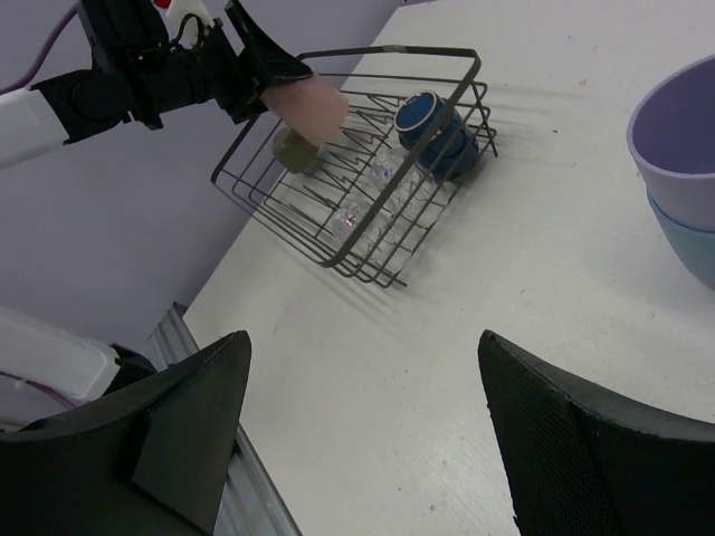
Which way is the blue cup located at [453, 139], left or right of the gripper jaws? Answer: Right
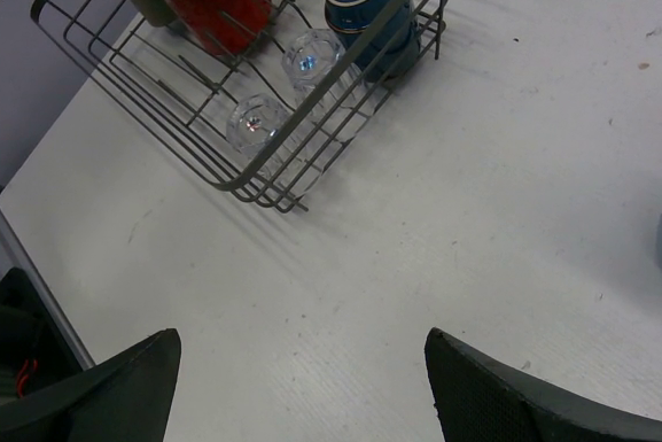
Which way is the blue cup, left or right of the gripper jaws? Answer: Right
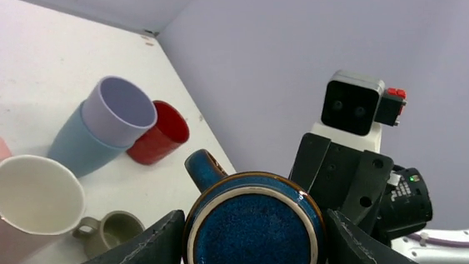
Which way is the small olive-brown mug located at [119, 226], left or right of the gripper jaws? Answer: Left
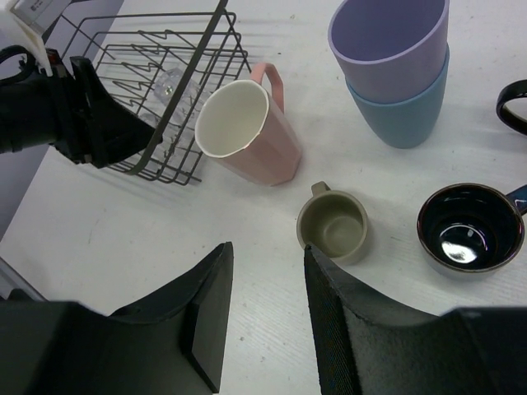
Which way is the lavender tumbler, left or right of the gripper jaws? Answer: Right
